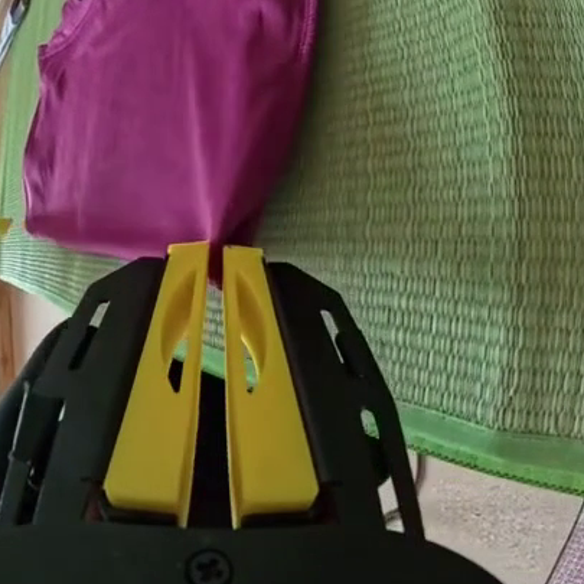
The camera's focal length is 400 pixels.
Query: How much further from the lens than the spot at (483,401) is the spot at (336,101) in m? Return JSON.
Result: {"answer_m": 0.040}
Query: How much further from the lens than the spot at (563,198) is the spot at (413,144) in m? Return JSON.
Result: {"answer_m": 0.038}
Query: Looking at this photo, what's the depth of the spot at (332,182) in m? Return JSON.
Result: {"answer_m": 0.205}
